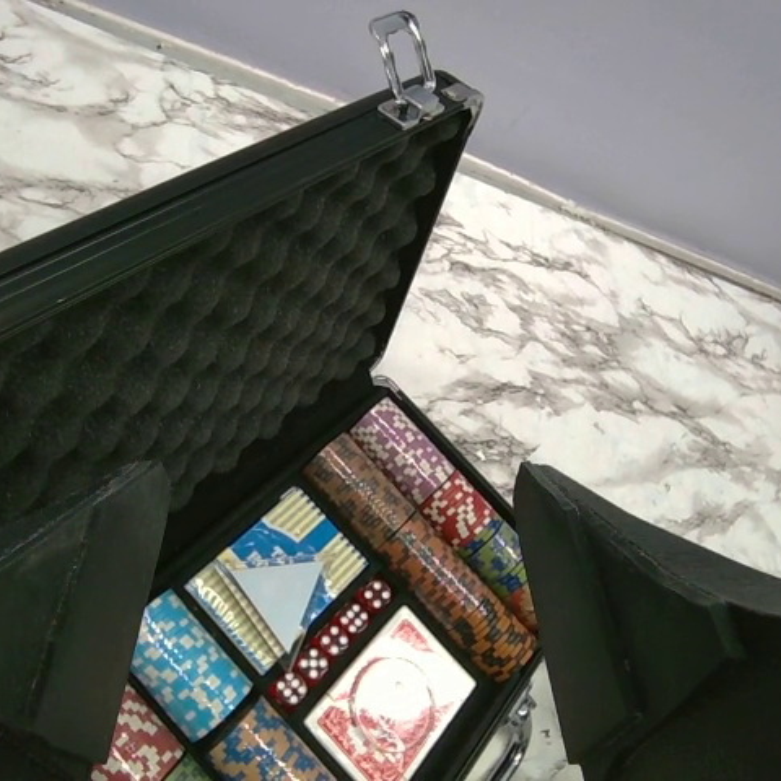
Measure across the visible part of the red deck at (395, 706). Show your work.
True size ~ 6.6 cm
Opposite edges: (349, 667), (437, 742)
Apparent size = sqrt((437 - 349)**2 + (742 - 667)**2) = 116 px
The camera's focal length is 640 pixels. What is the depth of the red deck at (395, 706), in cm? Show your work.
Distance from the camera = focal length * true size / apparent size = 640 * 6.6 / 116 = 36.4 cm
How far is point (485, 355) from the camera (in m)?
0.542
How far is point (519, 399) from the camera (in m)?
0.535
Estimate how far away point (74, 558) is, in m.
0.101
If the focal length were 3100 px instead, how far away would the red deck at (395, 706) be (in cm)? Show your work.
Distance from the camera = focal length * true size / apparent size = 3100 * 6.6 / 116 = 176.4 cm
